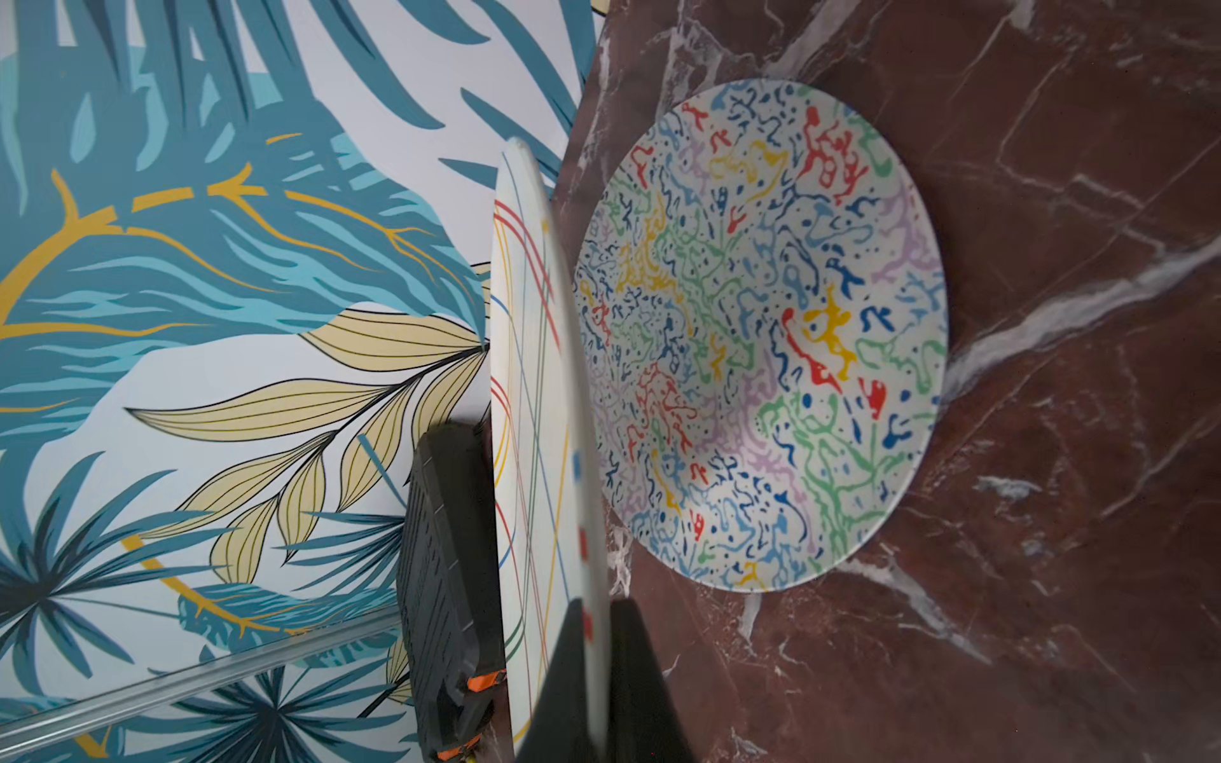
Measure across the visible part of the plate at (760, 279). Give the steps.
Physical size ≈ 20.8 cm
Edge pixels: (730, 83), (802, 582)
Size in the image = sqrt((802 - 730)^2 + (582 - 83)^2) = 504 px
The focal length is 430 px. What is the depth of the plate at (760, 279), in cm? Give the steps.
Depth = focal length * physical size / size in the image = 430 * 20.8 / 504 = 17.7 cm
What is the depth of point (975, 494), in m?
0.134
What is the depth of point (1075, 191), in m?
0.116
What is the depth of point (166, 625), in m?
0.558
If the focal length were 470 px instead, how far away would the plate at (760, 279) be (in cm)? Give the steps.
Depth = focal length * physical size / size in the image = 470 * 20.8 / 504 = 19.4 cm
